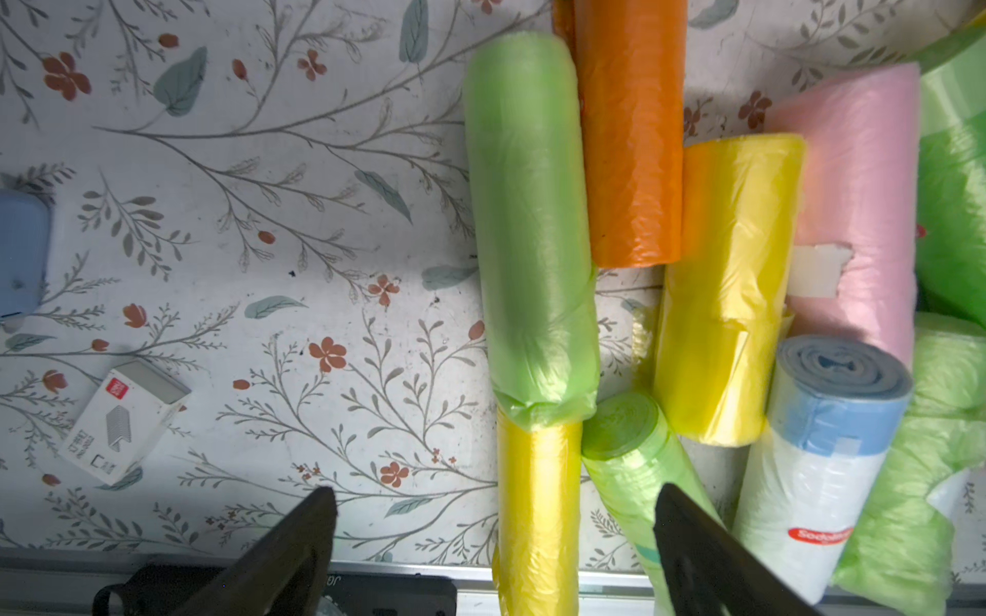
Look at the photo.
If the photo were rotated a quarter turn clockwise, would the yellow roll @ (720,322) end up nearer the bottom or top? Bottom.
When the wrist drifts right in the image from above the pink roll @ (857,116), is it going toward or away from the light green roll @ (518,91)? Away from.
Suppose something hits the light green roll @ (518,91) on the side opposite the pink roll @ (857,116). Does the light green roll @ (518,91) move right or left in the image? Right.
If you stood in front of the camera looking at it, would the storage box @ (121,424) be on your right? Yes.
